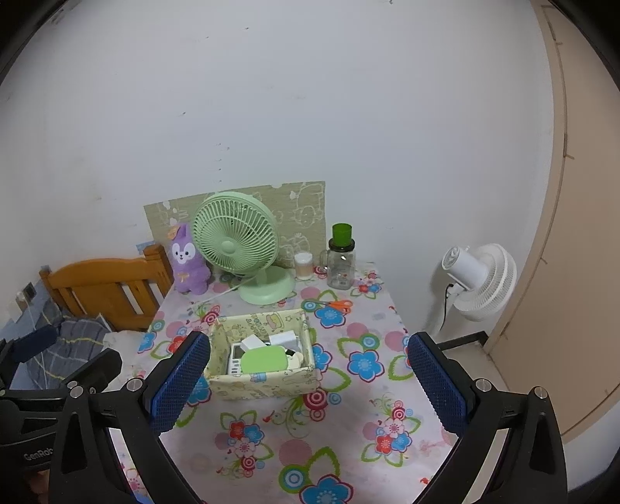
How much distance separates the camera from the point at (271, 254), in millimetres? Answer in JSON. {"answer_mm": 547}
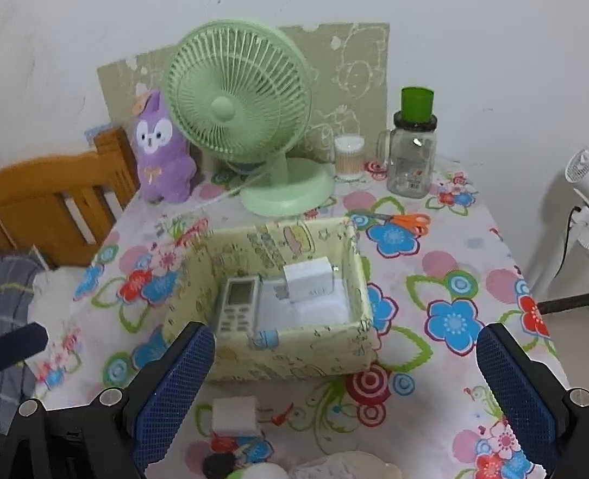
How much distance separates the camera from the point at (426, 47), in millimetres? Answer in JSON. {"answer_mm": 504}
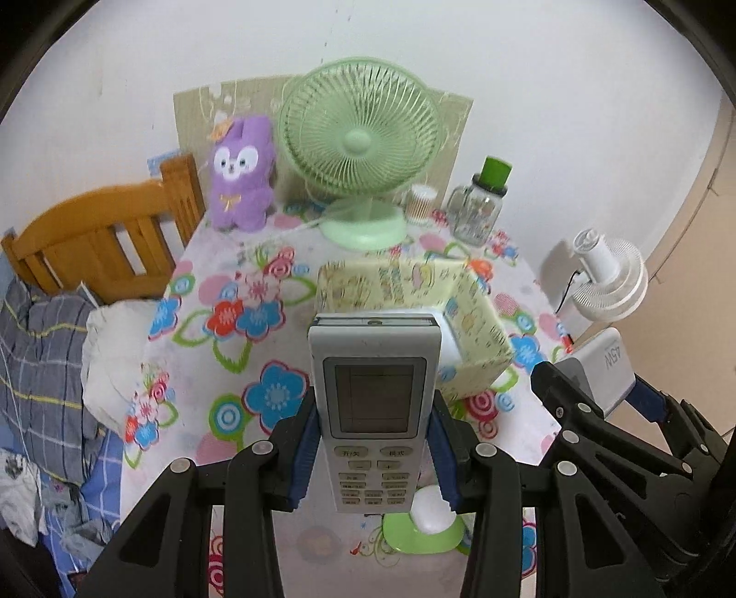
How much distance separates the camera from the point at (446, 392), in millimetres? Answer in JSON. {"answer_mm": 294}
